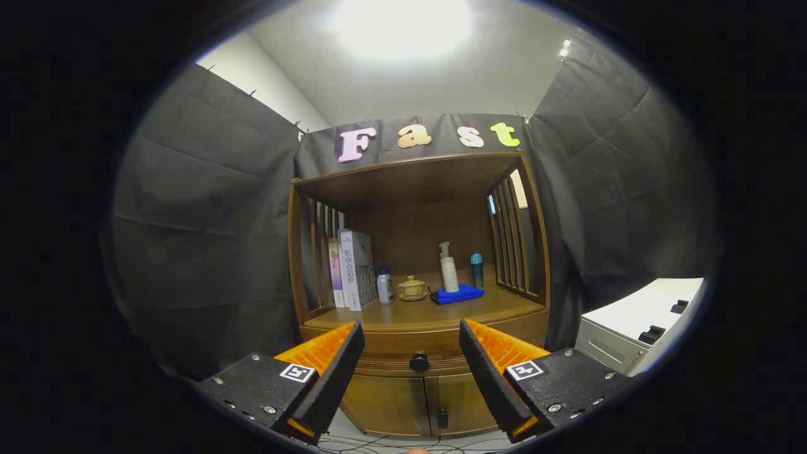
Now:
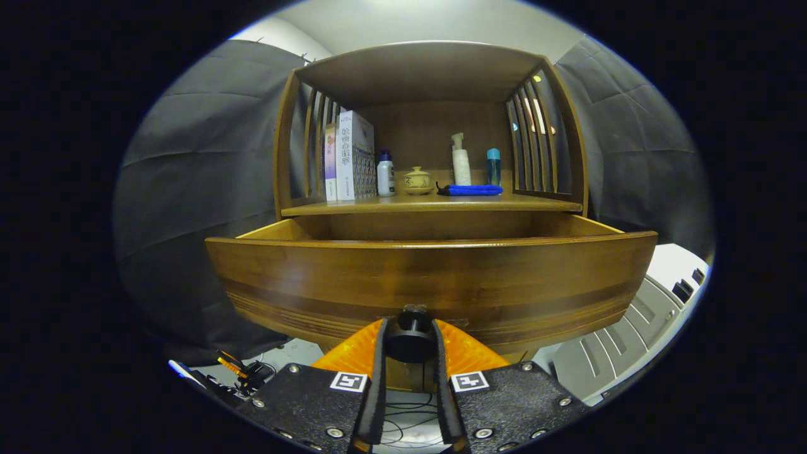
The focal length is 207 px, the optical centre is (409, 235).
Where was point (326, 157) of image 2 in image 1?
[332, 271]
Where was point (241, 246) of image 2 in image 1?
hidden
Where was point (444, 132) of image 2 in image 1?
[433, 233]
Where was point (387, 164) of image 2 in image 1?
[385, 277]
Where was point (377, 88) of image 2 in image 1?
[371, 198]
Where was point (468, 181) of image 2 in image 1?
[455, 286]
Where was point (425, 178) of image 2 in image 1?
[419, 287]
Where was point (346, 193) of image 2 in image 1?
[353, 306]
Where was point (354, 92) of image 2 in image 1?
[350, 201]
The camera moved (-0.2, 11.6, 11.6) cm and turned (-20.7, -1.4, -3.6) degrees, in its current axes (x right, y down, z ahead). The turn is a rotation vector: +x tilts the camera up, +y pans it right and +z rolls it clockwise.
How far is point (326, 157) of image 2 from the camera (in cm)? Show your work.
In image 1: (332, 271)
Lens distortion: too large to triangulate
Depth by eye ≈ 45.5 cm
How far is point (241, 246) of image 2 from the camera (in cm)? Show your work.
In image 1: hidden, so can't triangulate
Depth by eye ≈ 16.4 cm
